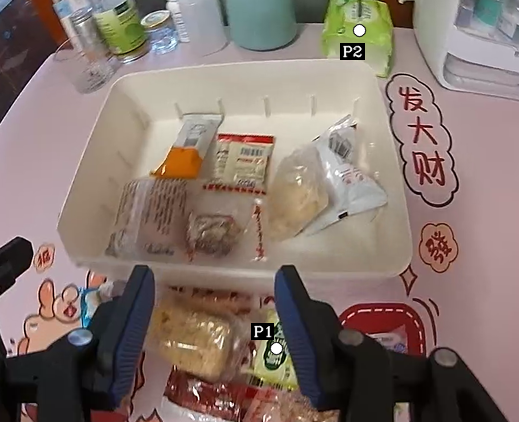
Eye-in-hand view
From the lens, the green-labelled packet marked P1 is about 26 cm away.
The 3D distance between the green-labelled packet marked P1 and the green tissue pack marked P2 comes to 40 cm.
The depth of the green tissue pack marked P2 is 39 cm.
